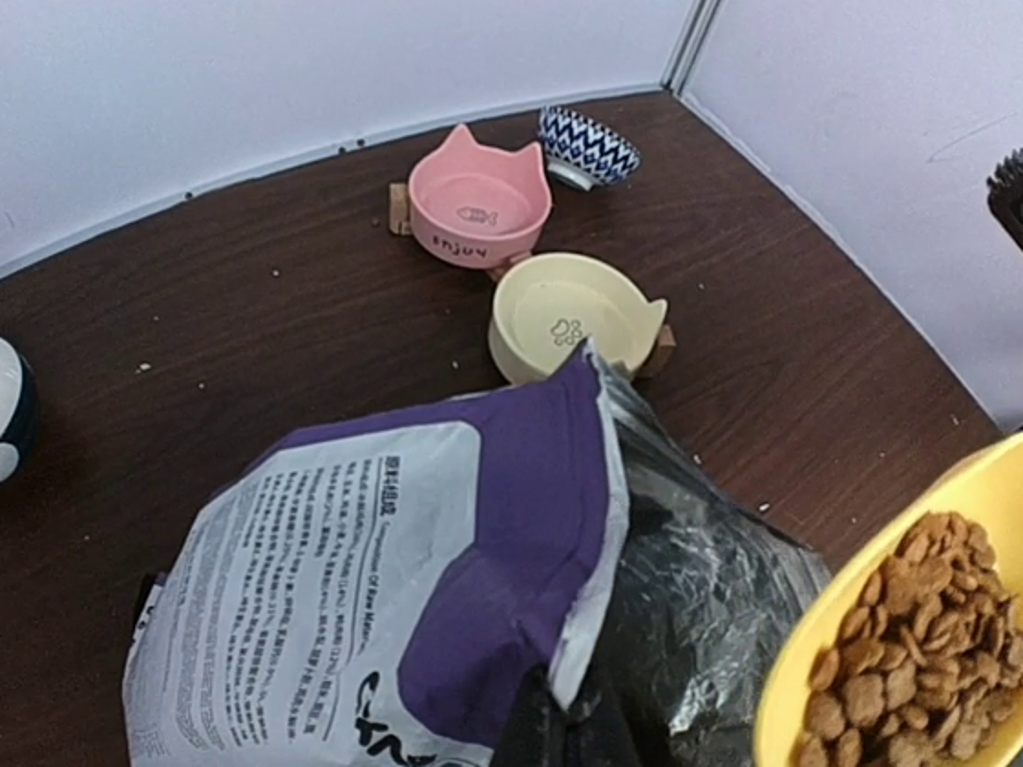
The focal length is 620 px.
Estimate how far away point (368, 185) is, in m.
0.568
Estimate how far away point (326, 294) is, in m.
0.483
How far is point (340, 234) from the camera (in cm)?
52.4
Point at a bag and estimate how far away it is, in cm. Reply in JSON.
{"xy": [379, 596], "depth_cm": 14.5}
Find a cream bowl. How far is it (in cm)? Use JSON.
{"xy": [576, 313], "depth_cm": 50.0}
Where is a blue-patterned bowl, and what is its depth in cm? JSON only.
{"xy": [589, 143], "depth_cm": 55.6}
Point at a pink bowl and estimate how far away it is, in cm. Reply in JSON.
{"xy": [479, 212], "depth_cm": 54.4}
